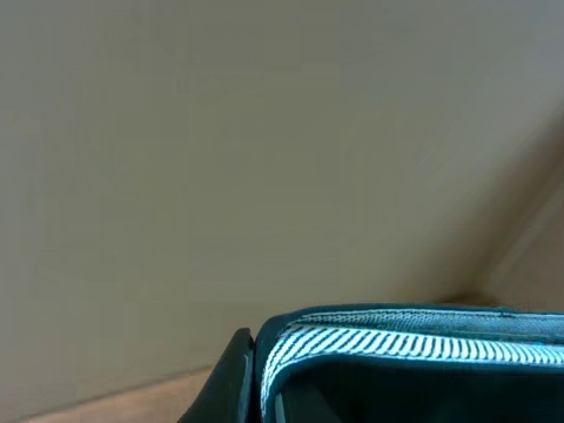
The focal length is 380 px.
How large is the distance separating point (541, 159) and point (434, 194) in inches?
11.33

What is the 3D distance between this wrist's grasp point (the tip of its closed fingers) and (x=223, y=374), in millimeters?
28

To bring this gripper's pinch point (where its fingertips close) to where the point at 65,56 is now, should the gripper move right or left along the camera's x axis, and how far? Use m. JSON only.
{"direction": "left", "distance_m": 0.191}

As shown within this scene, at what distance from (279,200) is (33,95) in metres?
0.320

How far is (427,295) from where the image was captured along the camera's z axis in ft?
3.021

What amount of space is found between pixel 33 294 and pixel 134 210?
0.531ft

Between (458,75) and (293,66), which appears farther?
(458,75)

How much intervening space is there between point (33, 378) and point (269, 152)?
1.496 ft

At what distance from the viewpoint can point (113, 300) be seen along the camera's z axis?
0.508 m

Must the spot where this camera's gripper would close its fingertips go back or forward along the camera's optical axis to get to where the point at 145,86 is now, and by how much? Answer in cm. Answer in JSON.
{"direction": "forward", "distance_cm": 28.4}

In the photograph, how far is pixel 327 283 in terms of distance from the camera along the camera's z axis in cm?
71.1

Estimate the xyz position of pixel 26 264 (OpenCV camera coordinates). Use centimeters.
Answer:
(-29.6, 6.2, 42.6)

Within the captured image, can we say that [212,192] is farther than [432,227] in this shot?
No

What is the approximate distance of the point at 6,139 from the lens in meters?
0.349

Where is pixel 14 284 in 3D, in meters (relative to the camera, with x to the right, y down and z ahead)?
(-0.315, 0.087, 0.433)

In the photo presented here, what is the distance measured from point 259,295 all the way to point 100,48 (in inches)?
17.16

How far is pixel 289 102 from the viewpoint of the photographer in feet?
1.526

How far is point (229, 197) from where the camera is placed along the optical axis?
50.8cm

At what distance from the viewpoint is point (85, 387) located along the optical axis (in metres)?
0.567

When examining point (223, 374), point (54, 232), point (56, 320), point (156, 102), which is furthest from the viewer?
point (56, 320)

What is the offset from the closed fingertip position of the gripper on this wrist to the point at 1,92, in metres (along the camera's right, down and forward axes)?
(-0.246, -0.141, 0.232)

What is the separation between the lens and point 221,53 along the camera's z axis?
394 millimetres

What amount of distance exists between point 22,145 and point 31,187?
0.049 m

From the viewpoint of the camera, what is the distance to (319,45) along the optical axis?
1.434 feet

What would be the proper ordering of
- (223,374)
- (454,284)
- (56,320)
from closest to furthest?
(223,374)
(56,320)
(454,284)

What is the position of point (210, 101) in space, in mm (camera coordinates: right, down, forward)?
(-79, -122, 419)
